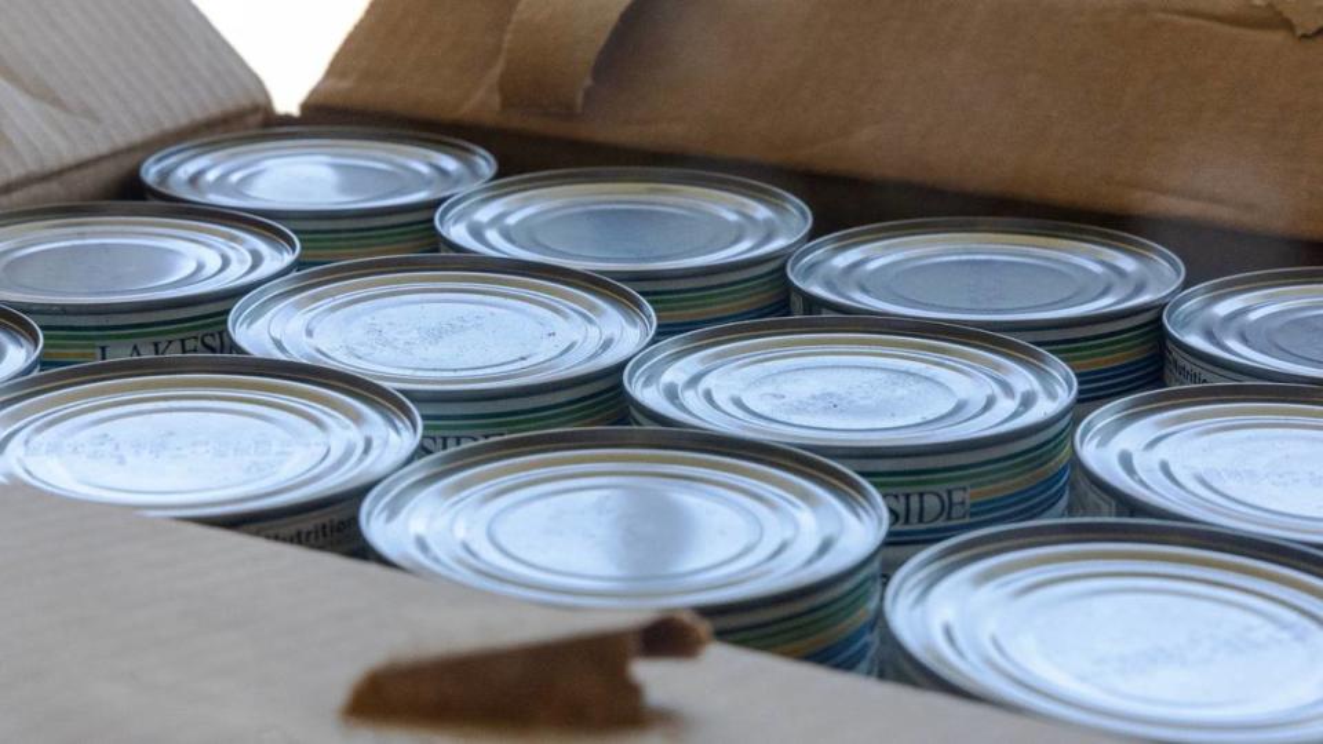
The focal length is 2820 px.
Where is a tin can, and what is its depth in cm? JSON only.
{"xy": [651, 531], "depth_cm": 46.1}
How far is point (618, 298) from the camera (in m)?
0.57
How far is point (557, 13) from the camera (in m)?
0.67
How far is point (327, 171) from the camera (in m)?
0.68
